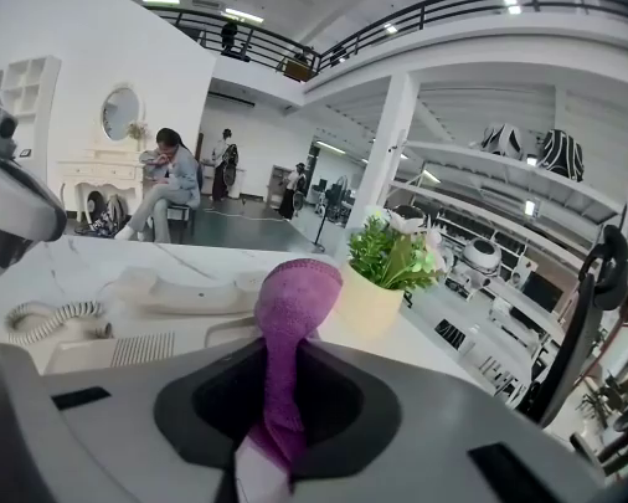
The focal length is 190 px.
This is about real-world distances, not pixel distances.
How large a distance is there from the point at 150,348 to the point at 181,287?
0.088 m

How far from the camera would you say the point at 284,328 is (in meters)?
0.096

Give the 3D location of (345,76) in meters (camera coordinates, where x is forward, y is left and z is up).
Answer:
(2.226, -0.576, 2.628)

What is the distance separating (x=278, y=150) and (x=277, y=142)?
0.738 feet

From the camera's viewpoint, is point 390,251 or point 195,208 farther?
point 195,208

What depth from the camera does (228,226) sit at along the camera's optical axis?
2749mm

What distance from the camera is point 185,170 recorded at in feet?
4.543

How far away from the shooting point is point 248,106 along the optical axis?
350.4cm

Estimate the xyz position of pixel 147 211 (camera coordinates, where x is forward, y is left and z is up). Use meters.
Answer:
(1.177, 1.378, 0.330)

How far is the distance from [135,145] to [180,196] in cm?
88.4

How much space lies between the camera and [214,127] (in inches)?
132.54

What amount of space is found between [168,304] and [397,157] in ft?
7.257

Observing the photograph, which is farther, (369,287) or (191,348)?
(369,287)

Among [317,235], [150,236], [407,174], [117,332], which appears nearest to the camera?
[117,332]

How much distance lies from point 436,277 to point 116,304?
1.358ft

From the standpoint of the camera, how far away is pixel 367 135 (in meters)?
4.436

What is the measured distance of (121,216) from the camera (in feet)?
4.551

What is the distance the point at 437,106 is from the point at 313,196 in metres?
3.576

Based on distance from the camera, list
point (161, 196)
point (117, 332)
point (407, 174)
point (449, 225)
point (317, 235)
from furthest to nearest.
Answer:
point (449, 225) → point (407, 174) → point (317, 235) → point (161, 196) → point (117, 332)

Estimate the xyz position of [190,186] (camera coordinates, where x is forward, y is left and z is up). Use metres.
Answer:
(1.484, 1.157, 0.618)

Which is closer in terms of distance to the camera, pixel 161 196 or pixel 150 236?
pixel 161 196

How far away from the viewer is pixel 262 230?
310.7 cm

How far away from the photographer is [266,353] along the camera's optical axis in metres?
0.091
